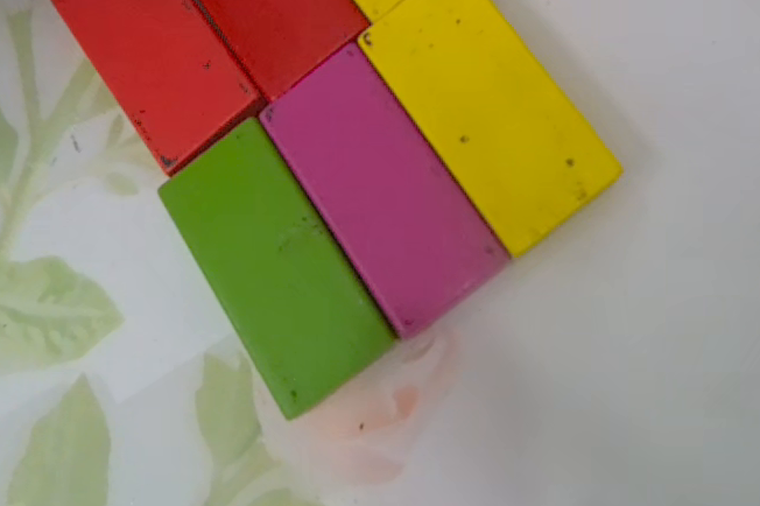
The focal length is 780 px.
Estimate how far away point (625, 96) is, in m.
0.187
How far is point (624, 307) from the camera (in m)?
0.178
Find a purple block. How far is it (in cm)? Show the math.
Pixel: (417, 243)
Opposite edges: (300, 81), (458, 301)
Apparent span = √((458 − 300)² + (301 − 81)²) = 271 px
Real span ≈ 6.0 cm
Distance = focal length × real span / apparent span = 780 × 6.0 / 271 = 17.3 cm
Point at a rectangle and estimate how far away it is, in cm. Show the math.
Pixel: (161, 58)
Opposite edges: (103, 78), (200, 9)
Apparent span = √((200 − 103)² + (78 − 9)²) = 119 px
Real span ≈ 2.9 cm
Distance = focal length × real span / apparent span = 780 × 2.9 / 119 = 19.0 cm
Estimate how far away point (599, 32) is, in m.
0.191
